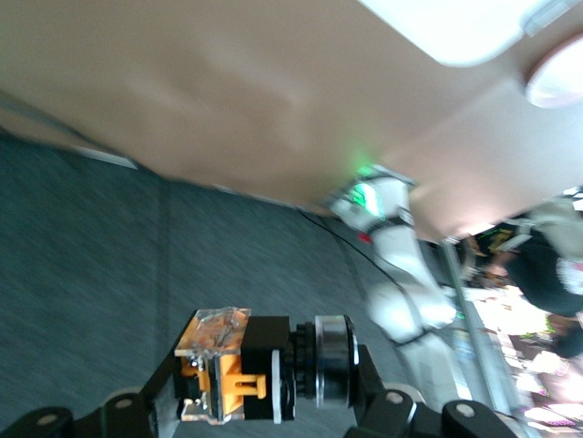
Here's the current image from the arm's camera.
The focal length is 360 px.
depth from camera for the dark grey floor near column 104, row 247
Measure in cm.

That's 73.0 centimeters.

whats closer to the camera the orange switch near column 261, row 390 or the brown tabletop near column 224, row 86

The orange switch is nearer the lens.

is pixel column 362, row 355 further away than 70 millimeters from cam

yes

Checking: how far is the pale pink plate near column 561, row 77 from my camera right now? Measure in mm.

Approximately 746 millimeters.

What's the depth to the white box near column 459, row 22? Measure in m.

I'd say 0.417 meters.

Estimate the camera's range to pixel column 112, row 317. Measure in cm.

68.9 centimeters from the camera.

